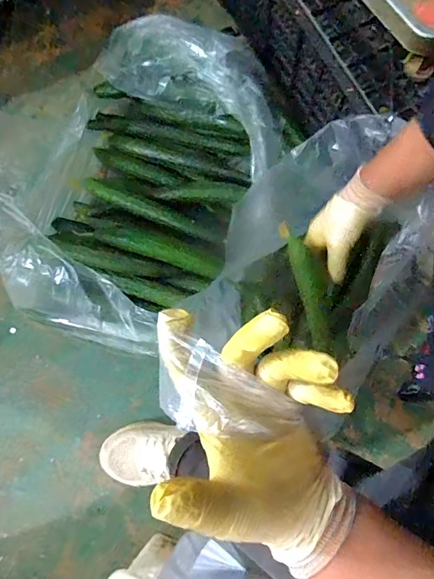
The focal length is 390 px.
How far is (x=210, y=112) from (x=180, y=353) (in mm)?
552

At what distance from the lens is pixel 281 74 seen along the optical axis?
72.8cm

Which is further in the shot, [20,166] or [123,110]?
[123,110]

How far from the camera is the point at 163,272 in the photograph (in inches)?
25.80

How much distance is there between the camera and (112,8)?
2.541 feet

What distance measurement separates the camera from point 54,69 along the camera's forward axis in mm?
826

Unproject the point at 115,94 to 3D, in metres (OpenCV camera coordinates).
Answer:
(-0.182, -0.360, 0.717)

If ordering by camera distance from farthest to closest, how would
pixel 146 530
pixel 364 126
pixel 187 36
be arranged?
pixel 146 530 > pixel 187 36 > pixel 364 126

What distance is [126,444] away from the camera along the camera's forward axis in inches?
27.34

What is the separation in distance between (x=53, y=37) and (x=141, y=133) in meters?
0.284

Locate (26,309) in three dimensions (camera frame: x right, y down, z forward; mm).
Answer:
(-278, 27, 620)

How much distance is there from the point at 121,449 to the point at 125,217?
38.5 centimetres

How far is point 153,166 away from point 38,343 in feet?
1.279

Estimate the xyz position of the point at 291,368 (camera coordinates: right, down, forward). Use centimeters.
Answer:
(4.8, 4.9, 24.4)

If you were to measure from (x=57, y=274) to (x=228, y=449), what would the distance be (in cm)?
41.7

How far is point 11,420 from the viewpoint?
759 millimetres

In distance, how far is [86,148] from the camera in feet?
2.444

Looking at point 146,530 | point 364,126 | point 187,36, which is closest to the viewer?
point 364,126

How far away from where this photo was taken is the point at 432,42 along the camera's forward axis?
0.430 meters

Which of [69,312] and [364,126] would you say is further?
[69,312]

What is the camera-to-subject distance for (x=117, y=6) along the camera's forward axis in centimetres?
77.2

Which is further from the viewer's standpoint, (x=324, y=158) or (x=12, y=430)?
(x=12, y=430)

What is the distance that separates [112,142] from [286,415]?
64.5cm
